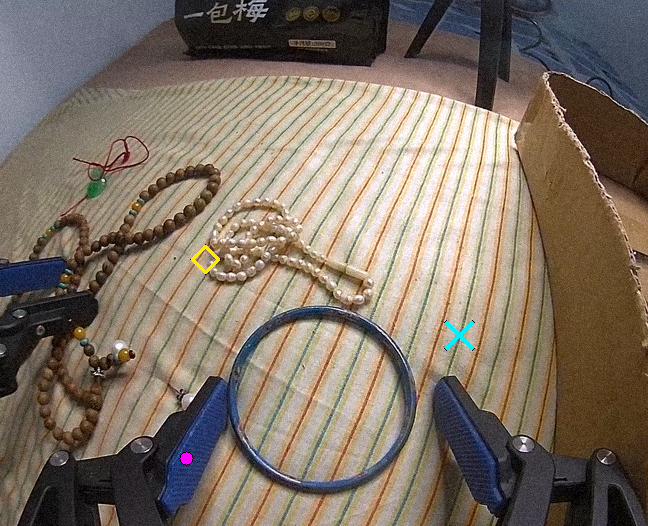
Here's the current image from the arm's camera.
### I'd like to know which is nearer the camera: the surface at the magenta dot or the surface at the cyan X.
surface at the magenta dot

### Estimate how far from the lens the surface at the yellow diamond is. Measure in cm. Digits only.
14.2

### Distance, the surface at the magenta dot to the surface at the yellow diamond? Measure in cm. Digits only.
9.4

